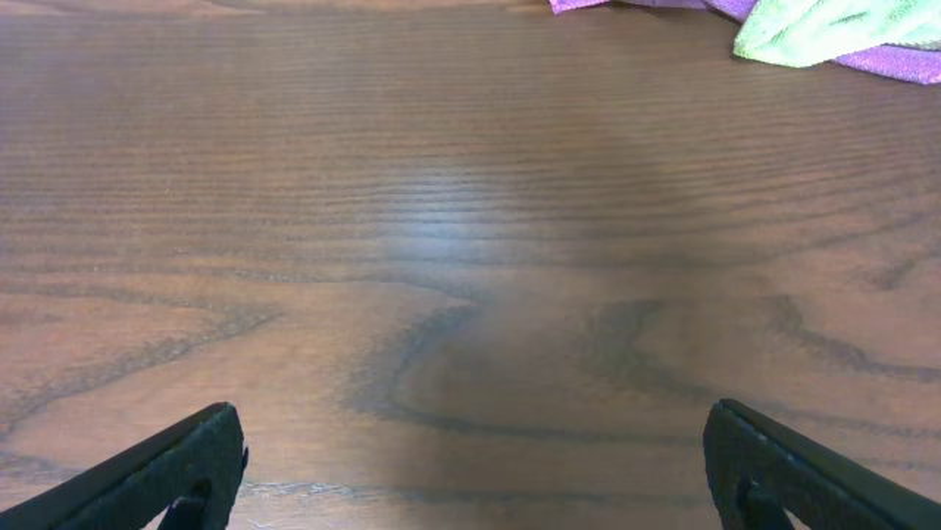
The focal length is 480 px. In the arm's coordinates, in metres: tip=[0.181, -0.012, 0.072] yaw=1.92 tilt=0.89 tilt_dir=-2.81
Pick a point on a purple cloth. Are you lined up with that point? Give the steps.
Purple cloth: pixel (897, 64)
Where the gripper would land if lowered vertically: (460, 466)
Gap right in the image ≈ 0.230 m
Gap up in the image ≈ 0.199 m
Image right, in the arm's axes = (cos(yaw), sin(yaw)) = (cos(1.92), sin(1.92)) = (-0.342, 0.940)
Image up, in the arm's axes = (-sin(yaw), cos(yaw)) = (-0.940, -0.342)
Move = gap right · image right + gap up · image up = 0.230 · (-0.342, 0.940) + 0.199 · (-0.940, -0.342) = (-0.266, 0.148) m
New position = tip + move = (0.181, -0.012) + (-0.266, 0.148) = (-0.085, 0.136) m
Length of the move = √((-0.266)² + 0.148²) = 0.304 m
Lined up (within 0.02 m)? 0.304 ≥ 0.02, so no
